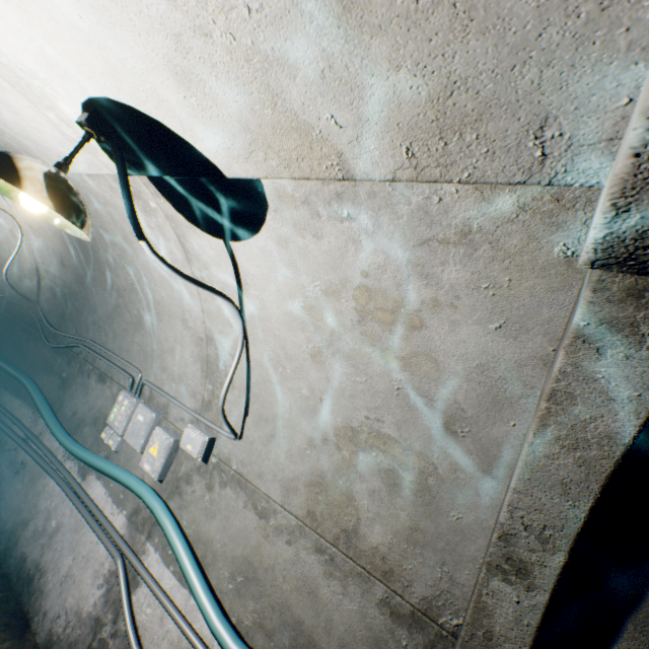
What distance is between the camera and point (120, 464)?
3.50m

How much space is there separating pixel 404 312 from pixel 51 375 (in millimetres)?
5115

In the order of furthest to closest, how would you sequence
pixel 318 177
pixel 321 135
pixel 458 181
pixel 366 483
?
pixel 366 483
pixel 318 177
pixel 321 135
pixel 458 181

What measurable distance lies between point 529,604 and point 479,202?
69.3 inches

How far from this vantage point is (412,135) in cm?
86

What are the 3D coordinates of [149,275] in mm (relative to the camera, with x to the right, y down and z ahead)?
(-1728, -486, 3205)

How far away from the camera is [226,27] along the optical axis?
819 millimetres

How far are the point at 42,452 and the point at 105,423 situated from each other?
1.08 metres

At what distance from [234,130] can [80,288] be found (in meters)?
4.31

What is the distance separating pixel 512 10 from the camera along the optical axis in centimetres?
55

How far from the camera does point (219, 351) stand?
2.89 m

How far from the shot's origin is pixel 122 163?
159cm

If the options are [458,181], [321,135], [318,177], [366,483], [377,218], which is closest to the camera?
[458,181]

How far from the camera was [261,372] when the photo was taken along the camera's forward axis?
261 centimetres

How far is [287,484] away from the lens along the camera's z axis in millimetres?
2514

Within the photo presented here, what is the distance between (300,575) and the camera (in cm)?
230

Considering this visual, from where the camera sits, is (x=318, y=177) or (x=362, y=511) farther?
(x=362, y=511)

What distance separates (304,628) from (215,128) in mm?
2946

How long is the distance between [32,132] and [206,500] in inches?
118

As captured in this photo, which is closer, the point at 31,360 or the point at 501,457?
the point at 501,457

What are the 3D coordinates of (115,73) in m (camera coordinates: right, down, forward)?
(-0.76, -0.91, 1.17)

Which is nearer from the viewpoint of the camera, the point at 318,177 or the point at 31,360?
the point at 318,177

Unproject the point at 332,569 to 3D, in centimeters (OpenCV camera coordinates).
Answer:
(5, 167, 222)
